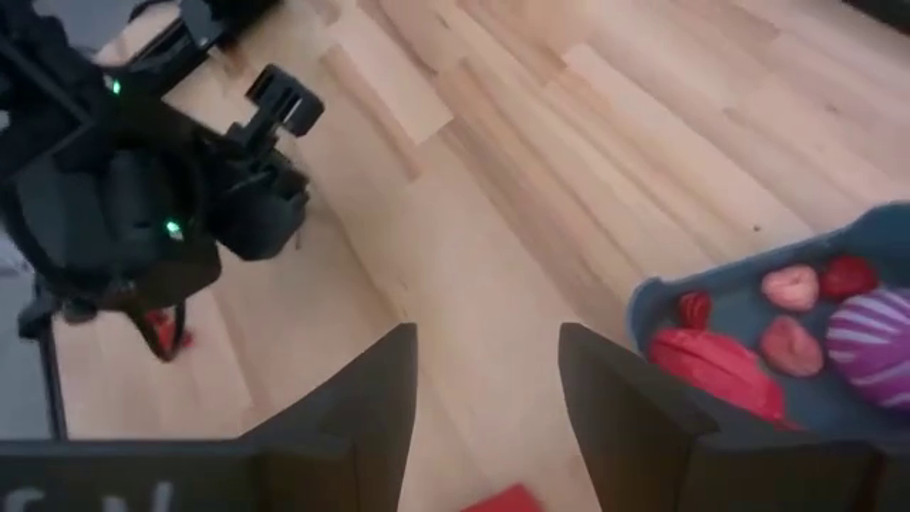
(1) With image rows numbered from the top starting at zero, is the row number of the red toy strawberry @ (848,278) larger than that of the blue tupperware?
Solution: No
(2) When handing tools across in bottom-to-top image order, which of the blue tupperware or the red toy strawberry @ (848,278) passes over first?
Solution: The blue tupperware
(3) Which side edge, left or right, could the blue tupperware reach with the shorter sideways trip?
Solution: Right
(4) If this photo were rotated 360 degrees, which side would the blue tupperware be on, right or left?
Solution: Right
